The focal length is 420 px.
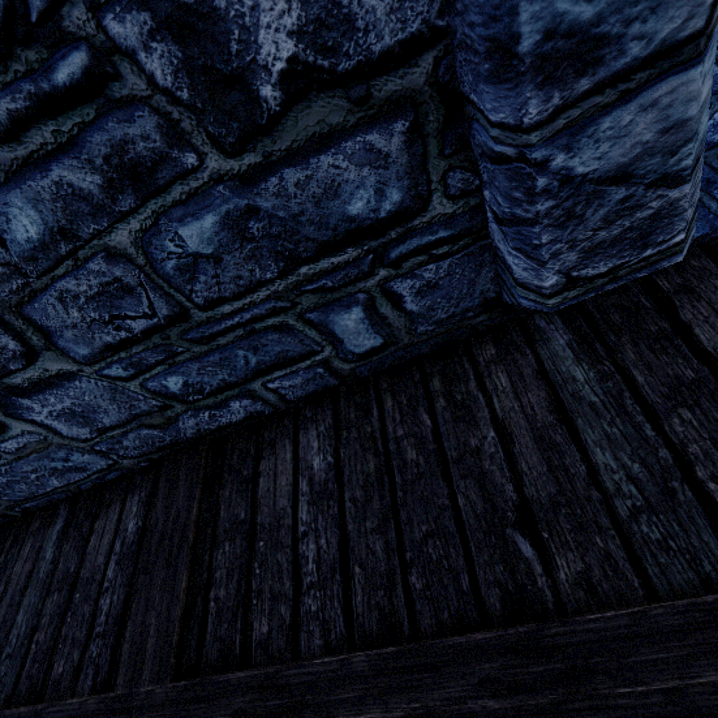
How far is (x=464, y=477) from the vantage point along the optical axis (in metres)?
1.53

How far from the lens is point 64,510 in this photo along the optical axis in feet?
8.63

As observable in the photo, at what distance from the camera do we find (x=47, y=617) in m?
2.19

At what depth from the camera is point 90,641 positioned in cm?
196

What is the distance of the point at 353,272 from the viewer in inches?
59.5

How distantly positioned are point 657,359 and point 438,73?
1.15 m

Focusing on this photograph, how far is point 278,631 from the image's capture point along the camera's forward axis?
1.56m

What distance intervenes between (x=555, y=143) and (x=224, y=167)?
0.87 meters

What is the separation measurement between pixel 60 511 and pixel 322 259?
2.50 meters

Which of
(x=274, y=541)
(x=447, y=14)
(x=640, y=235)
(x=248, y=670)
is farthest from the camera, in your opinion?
(x=274, y=541)

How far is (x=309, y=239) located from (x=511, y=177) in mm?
643

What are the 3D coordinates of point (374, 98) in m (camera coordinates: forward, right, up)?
(1.07, 0.04, 0.68)

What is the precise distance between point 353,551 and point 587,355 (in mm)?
1131

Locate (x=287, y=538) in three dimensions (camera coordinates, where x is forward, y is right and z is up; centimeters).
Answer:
(175, -30, -74)

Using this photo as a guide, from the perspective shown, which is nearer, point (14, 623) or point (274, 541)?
point (274, 541)

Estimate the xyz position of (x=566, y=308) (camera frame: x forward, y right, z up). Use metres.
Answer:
(1.69, 0.83, 0.21)

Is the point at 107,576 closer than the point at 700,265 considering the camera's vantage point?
No

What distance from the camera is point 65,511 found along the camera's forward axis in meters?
2.61

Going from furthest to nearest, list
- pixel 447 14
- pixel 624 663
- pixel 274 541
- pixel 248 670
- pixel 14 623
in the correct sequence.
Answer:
pixel 14 623
pixel 274 541
pixel 248 670
pixel 624 663
pixel 447 14

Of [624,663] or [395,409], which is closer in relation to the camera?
[624,663]

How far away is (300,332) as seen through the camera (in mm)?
1729

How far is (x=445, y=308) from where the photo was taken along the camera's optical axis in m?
1.70

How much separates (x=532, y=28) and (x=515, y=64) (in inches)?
2.7
